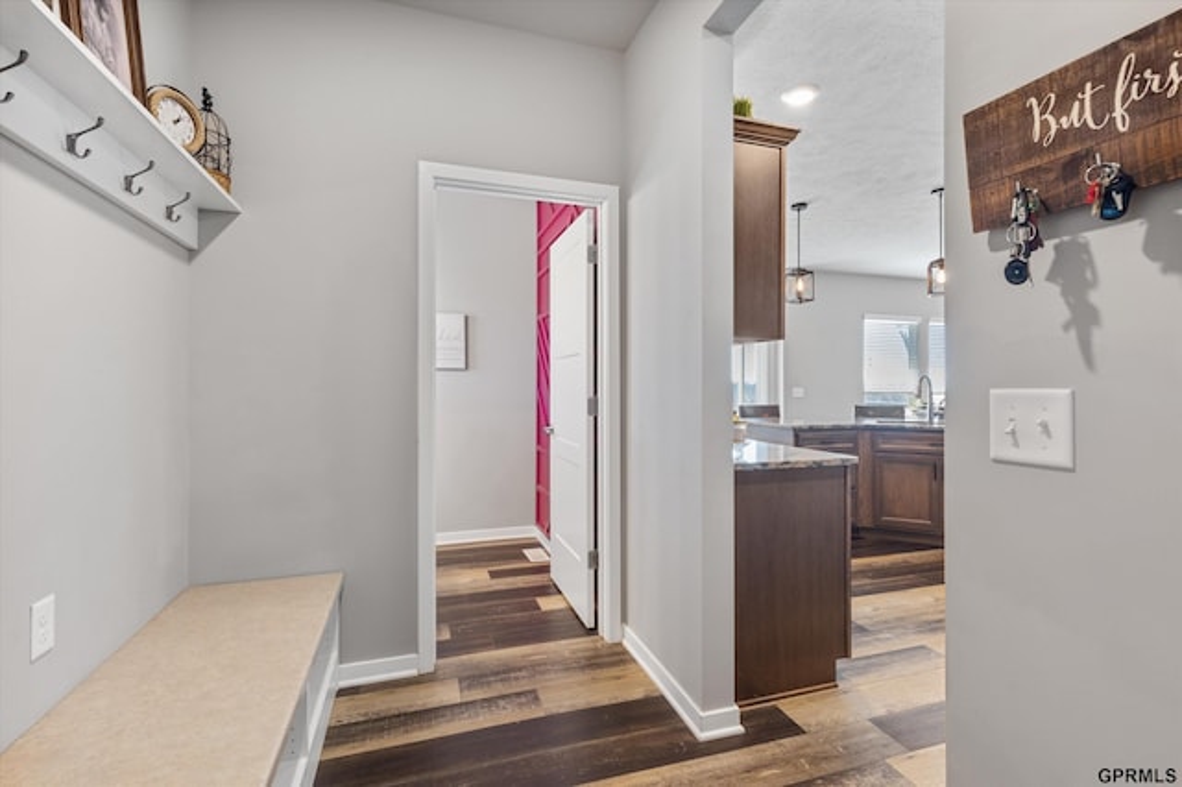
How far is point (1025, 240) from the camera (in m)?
0.804
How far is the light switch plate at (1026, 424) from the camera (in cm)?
82.8
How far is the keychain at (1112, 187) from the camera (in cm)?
70.2
